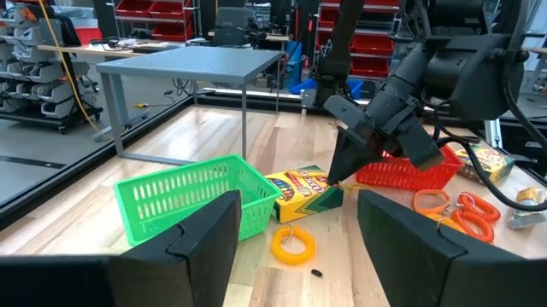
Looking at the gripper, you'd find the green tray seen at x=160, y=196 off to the left in this shot.
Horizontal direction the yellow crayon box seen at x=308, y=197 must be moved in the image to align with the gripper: left.
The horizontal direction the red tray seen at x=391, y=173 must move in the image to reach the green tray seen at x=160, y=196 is left.
